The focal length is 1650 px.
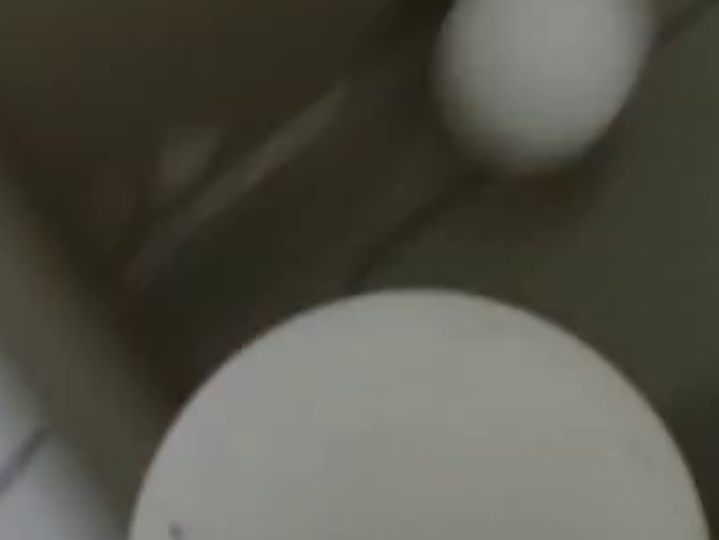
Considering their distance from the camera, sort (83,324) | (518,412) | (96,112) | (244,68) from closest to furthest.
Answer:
(518,412)
(83,324)
(96,112)
(244,68)

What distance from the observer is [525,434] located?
0.356ft

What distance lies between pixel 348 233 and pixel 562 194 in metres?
0.044

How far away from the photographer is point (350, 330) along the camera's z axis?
0.114 meters

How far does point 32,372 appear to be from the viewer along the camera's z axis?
0.755ft

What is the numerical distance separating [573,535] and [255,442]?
22 millimetres

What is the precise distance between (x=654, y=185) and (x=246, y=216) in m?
0.084

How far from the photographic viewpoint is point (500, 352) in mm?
113

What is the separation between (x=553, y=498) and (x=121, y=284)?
0.231 metres

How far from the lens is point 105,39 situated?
0.293m

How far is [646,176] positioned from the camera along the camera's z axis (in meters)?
0.338

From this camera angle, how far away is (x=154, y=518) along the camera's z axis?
4.46 inches

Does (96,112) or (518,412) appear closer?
(518,412)

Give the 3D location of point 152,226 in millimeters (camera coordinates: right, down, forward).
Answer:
(-42, -9, 333)

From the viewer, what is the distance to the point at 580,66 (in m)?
0.315

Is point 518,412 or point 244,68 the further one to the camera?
point 244,68

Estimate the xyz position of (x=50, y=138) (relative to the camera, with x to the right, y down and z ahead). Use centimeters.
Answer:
(-5.6, -2.4, 29.9)

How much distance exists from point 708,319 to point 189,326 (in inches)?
4.04

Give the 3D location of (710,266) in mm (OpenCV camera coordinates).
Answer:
(70, -1, 329)

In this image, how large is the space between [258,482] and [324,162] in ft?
0.769

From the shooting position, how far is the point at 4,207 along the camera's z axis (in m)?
0.245

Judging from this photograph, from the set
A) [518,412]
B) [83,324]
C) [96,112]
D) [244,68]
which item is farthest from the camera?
[244,68]
